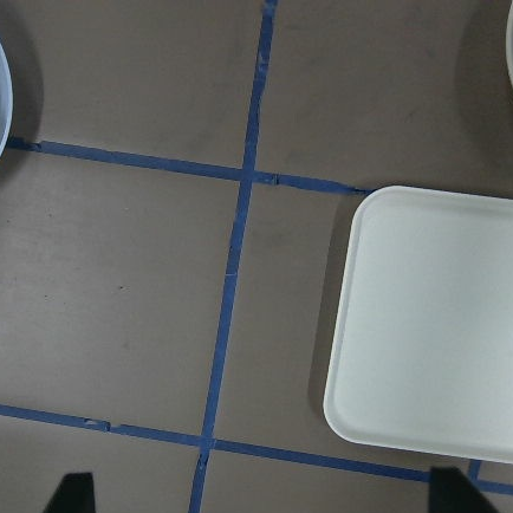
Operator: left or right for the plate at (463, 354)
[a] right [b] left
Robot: [a]
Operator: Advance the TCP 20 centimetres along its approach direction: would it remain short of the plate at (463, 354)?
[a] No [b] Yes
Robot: [b]
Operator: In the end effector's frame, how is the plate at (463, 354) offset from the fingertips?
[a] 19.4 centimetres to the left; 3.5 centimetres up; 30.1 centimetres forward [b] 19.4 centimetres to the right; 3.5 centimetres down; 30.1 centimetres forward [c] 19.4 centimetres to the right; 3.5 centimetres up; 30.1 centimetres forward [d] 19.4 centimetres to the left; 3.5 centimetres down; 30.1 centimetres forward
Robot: [b]
